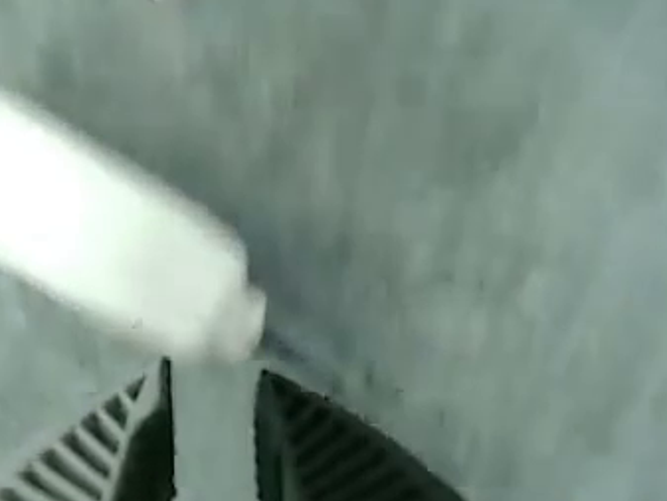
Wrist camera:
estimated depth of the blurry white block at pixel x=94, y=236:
13 cm
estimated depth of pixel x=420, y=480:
10 cm
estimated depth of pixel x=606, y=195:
16 cm
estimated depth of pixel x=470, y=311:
16 cm
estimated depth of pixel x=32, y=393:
15 cm
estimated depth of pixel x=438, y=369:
16 cm
